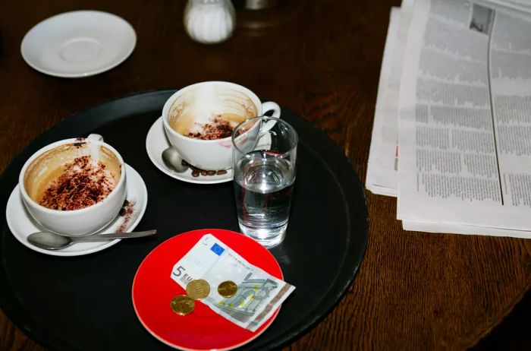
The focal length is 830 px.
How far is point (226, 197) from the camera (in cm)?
85.4
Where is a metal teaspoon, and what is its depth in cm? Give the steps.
Pixel: (67, 240)
Endpoints: (29, 241), (156, 231)
Apparent size = √((156 − 29)² + (241 − 231)²) = 127 px
Physical size ≈ 11.9 cm
Distance from the camera = focal length × physical size / apparent size = 830 × 11.9 / 127 = 77.8 cm
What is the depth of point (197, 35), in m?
1.057
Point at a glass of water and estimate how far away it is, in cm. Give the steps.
Pixel: (264, 177)
Endpoints: (264, 116), (264, 245)
Apparent size = 245 − 116 = 129 px
Physical size ≈ 12.6 cm
Distance from the camera = focal length × physical size / apparent size = 830 × 12.6 / 129 = 81.1 cm
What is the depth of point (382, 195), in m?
0.880
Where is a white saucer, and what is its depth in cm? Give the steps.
Pixel: (119, 223)
Endpoints: (11, 231), (146, 205)
Apparent size = √((146 − 11)² + (231 − 205)²) = 137 px
Physical size ≈ 13.4 cm
Distance from the camera = focal length × physical size / apparent size = 830 × 13.4 / 137 = 81.2 cm
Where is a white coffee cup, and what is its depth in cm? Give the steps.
Pixel: (200, 113)
Endpoints: (170, 142), (255, 95)
Apparent size = √((255 − 170)² + (142 − 95)²) = 97 px
Physical size ≈ 10.3 cm
Distance from the camera = focal length × physical size / apparent size = 830 × 10.3 / 97 = 88.1 cm
